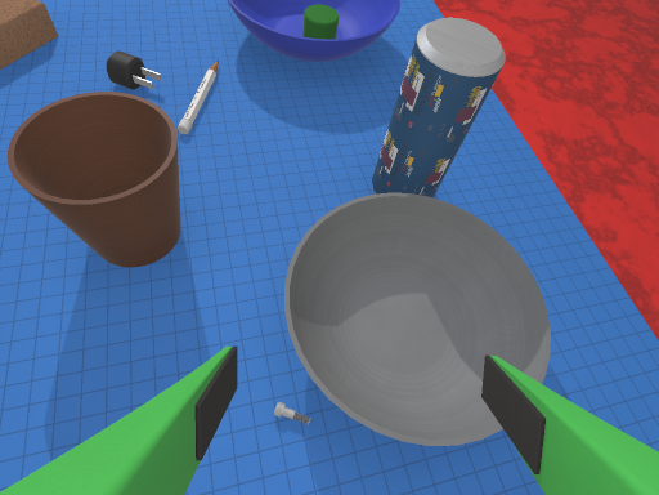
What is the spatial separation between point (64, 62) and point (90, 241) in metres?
0.236

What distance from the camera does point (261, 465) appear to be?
233 millimetres

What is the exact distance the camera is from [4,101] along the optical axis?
0.351 m

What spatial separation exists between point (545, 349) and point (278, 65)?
1.146ft

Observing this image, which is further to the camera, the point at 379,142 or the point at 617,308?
the point at 379,142

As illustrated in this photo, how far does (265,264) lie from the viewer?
0.983ft

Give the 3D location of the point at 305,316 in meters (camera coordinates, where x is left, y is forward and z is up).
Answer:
(0.015, 0.257, -0.042)

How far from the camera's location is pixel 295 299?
250 millimetres

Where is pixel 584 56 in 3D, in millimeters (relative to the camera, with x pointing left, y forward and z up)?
(-1016, 1661, 760)

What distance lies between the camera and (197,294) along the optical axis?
0.924ft

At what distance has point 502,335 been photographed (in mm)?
271

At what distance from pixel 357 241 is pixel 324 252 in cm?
2.8

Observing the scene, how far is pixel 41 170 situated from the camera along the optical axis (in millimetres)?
240

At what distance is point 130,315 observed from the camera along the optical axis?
10.57 inches

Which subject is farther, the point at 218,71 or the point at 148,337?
the point at 218,71

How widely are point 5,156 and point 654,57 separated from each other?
7.332 ft

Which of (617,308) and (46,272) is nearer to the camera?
(46,272)
